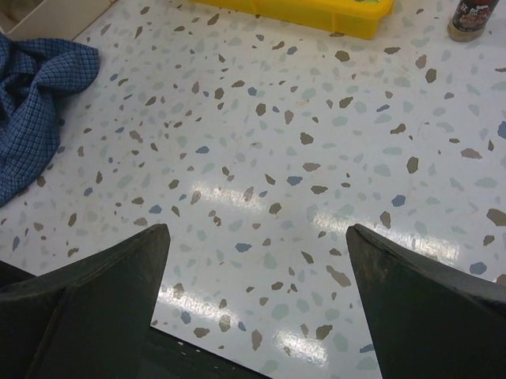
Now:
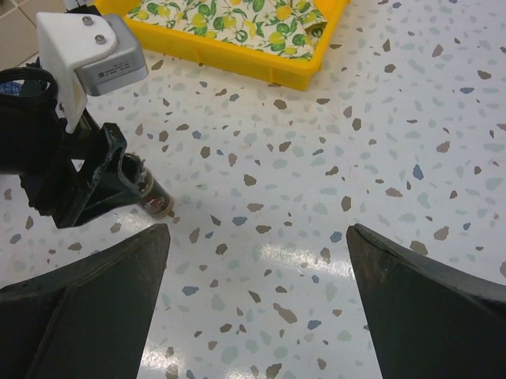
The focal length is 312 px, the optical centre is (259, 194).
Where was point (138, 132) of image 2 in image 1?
[195, 90]
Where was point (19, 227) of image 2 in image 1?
[90, 181]
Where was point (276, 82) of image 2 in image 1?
[339, 31]
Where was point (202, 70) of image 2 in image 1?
[258, 22]
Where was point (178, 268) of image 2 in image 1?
[231, 226]
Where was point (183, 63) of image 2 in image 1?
[239, 16]
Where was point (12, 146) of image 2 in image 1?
moved
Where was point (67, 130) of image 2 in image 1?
moved
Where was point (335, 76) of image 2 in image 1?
[408, 20]
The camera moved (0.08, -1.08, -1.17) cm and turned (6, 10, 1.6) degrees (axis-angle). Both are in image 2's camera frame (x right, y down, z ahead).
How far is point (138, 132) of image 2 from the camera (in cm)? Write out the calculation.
Same point in image 1: (195, 90)
Lens distortion: small
Without the rotation = (195, 90) rotated by (-6, -10, -1.6) degrees = (136, 123)
Parallax in y = 123 − 132 = -9 px, too small to triangulate
Depth by eye ≈ 46.0 cm
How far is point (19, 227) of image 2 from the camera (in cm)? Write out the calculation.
Same point in image 1: (90, 181)
Lens distortion: small
Without the rotation = (90, 181) rotated by (-6, -10, -1.6) degrees = (11, 220)
Parallax in x = 11 − 19 = -8 px, too small to triangulate
Depth by eye ≈ 42.0 cm
